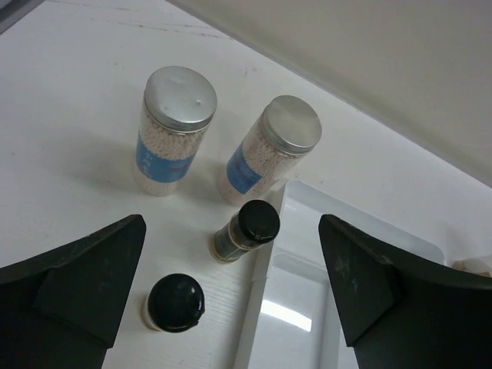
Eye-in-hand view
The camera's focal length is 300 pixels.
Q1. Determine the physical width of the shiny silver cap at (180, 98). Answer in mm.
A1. 56 mm

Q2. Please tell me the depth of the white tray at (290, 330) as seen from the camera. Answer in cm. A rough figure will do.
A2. 34 cm

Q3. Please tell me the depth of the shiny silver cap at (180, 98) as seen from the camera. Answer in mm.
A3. 234 mm

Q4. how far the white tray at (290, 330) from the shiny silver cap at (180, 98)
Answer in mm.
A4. 278 mm

